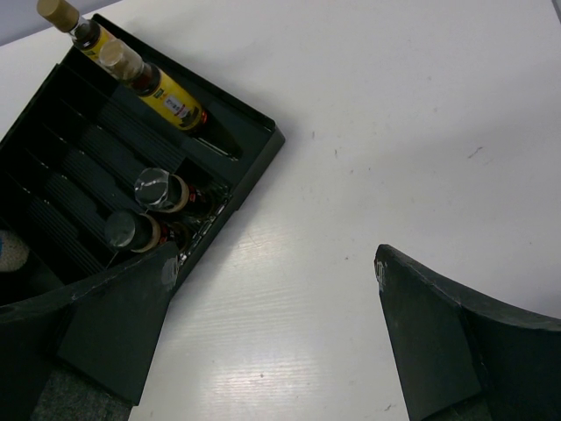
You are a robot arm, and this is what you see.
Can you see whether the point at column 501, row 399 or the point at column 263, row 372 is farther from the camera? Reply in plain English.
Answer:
In terms of distance to the camera, between the point at column 501, row 399 and the point at column 263, row 372 the larger belongs to the point at column 263, row 372.
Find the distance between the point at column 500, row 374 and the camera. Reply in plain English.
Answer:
Looking through the camera, the point at column 500, row 374 is about 62 mm away.
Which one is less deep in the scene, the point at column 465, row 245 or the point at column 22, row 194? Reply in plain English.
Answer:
For the point at column 465, row 245 versus the point at column 22, row 194, closer to the camera is the point at column 465, row 245.
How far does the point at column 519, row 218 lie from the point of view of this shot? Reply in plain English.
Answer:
The estimated depth of the point at column 519, row 218 from the camera is 351 mm.
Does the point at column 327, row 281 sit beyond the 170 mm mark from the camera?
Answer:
yes
